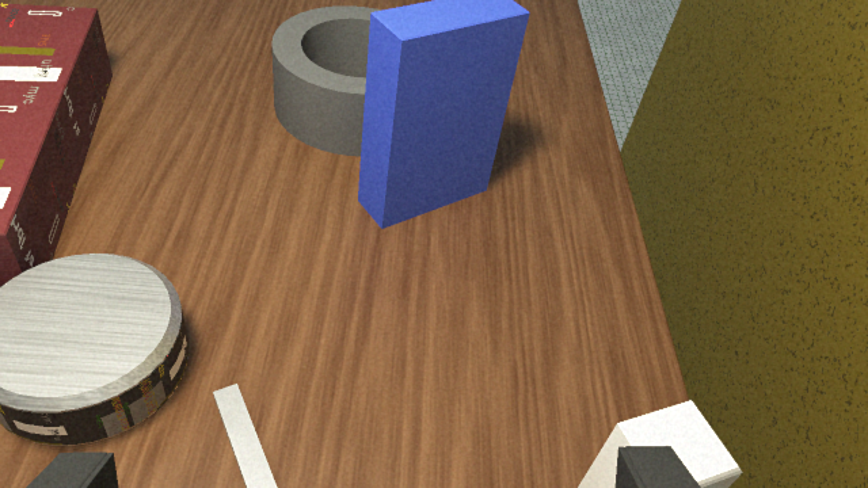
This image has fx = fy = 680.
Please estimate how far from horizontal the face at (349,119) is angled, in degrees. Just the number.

90

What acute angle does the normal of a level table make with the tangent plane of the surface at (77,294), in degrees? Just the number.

90

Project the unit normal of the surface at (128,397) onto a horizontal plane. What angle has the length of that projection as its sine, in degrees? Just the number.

89

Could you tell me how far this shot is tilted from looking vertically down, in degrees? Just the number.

45

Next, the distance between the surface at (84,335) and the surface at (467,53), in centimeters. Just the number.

22.1

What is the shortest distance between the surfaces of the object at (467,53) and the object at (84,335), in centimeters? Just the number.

12.5

